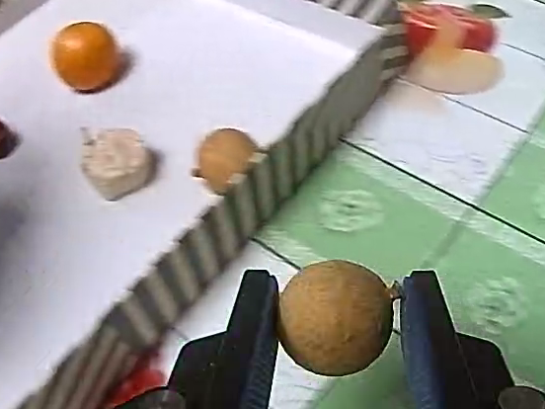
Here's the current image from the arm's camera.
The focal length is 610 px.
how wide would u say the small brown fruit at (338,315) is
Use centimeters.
2.2 cm or so.
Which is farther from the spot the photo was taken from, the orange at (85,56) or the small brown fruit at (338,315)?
The orange.
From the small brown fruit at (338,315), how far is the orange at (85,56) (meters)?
roughly 0.216 m
